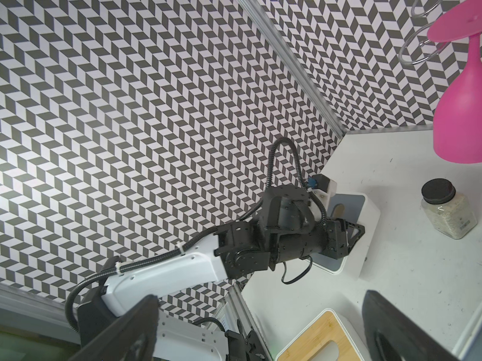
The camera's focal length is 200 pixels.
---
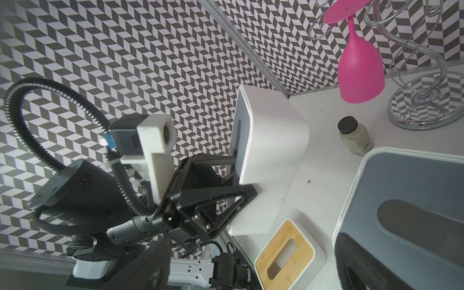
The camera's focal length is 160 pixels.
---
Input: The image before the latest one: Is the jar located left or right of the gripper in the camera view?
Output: right
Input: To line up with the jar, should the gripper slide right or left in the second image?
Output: right
